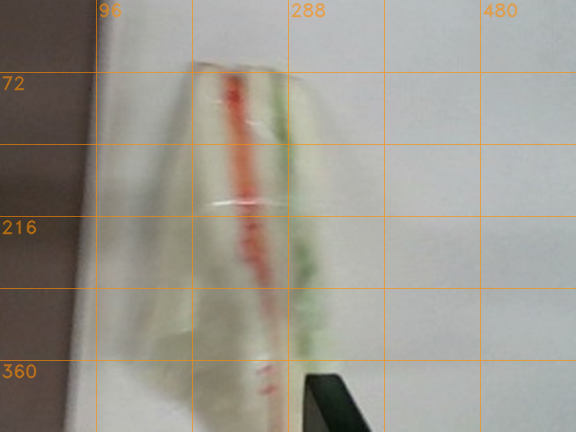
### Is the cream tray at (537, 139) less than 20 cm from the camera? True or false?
false

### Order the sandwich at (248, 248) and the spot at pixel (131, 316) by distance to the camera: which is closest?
the sandwich at (248, 248)

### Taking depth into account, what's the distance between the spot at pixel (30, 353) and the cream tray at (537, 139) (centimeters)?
24.4 cm

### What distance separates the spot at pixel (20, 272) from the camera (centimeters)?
33.3 cm

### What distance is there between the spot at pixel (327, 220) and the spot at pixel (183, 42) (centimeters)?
10.1 cm

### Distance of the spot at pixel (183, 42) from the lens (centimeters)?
30.4 cm

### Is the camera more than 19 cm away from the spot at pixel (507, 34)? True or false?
true

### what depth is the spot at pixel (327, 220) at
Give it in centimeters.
34.4 cm

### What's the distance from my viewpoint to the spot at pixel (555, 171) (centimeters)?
35.2 cm

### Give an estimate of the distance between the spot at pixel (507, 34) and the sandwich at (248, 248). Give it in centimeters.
14.1 cm

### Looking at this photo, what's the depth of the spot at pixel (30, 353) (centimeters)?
34.8 cm

